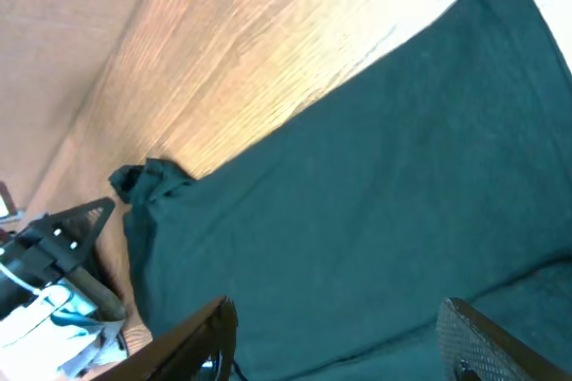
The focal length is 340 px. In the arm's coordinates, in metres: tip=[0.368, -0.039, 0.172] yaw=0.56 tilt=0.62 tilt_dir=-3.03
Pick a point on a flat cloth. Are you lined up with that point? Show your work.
Flat cloth: at (403, 181)
Spot straight below the gripper: (473, 202)
Gap right in the image ≈ -0.055 m
Gap up in the image ≈ 0.011 m
Image right, in the arm's axes = (cos(yaw), sin(yaw)) = (cos(0.56), sin(0.56)) = (0.847, 0.531)
Image up, in the arm's axes = (-sin(yaw), cos(yaw)) = (-0.531, 0.847)
Move = gap right * image right + gap up * image up = -0.055 * (0.847, 0.531) + 0.011 * (-0.531, 0.847) = (-0.052, -0.020) m
Goal = tip + move = (0.368, -0.039) + (-0.052, -0.020) = (0.316, -0.059) m
Distance to move = sqrt((-0.052)^2 + (-0.020)^2) = 0.056 m
Lined up (within 0.02 m)? 0.056 >= 0.02, so no
